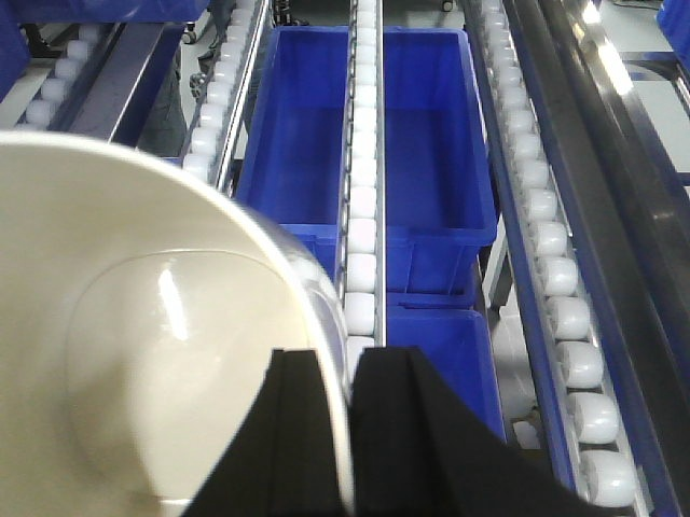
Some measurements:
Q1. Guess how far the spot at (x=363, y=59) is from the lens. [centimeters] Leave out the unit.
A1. 56.9

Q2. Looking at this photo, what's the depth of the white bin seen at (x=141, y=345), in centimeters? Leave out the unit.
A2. 17.2

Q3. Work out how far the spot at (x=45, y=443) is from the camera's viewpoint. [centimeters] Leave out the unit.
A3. 15.6

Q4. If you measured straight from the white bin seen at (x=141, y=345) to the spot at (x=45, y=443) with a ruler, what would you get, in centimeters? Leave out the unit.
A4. 3.7

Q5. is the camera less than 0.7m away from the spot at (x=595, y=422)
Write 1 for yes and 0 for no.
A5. 1

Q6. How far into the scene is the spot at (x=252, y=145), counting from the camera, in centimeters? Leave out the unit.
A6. 78.8

